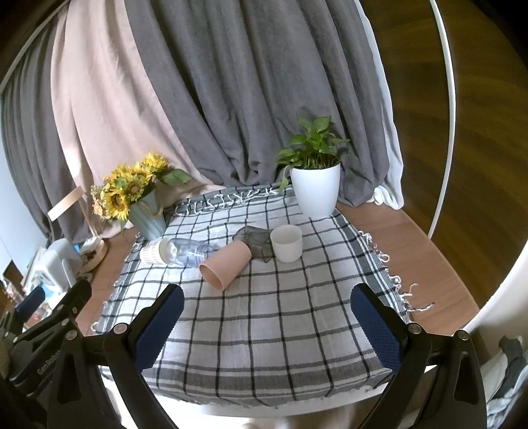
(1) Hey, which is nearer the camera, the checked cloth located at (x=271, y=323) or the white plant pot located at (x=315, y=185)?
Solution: checked cloth
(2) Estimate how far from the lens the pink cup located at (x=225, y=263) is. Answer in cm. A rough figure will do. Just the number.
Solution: 40
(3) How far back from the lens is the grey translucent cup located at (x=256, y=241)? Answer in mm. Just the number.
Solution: 445
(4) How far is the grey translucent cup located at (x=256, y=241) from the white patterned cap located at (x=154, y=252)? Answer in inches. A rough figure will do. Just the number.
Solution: 11
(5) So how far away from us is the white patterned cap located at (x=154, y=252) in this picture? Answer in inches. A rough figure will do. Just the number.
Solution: 19
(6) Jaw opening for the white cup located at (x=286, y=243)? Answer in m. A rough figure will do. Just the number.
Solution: 0.06
